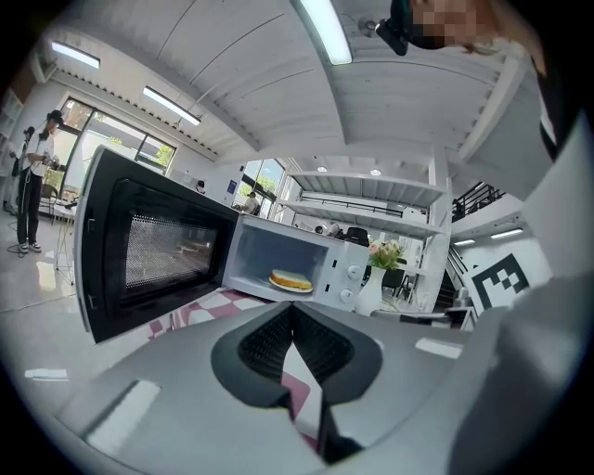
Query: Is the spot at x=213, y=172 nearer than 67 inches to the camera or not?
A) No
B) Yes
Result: A
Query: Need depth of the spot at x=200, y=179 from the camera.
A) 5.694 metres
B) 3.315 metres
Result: B
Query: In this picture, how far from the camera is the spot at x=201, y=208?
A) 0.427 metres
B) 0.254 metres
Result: B
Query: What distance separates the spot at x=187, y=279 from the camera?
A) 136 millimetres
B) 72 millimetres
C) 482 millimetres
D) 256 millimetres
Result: D
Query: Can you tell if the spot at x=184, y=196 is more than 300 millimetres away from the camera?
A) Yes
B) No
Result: B
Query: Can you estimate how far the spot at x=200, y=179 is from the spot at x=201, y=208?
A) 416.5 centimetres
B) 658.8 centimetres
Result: A
